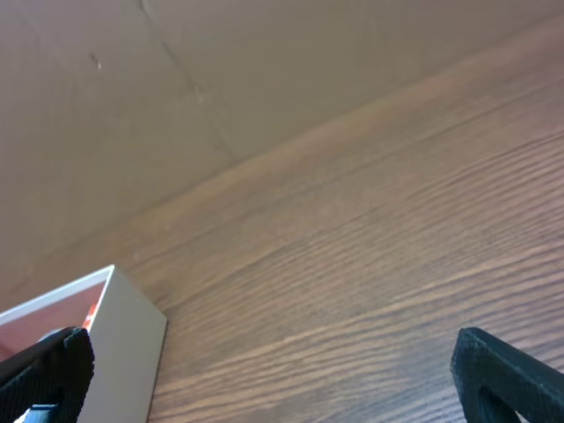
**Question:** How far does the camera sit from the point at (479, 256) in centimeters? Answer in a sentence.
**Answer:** It's about 30.7 centimetres away.

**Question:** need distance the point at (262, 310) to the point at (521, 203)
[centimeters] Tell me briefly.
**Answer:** 24.6 centimetres or so.

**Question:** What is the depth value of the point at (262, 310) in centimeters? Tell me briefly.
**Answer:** Estimated at 36.6 centimetres.

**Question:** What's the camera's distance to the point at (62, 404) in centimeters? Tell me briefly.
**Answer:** Roughly 8.3 centimetres from the viewpoint.

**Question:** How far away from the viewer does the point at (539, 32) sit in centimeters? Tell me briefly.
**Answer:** Approximately 53.3 centimetres.

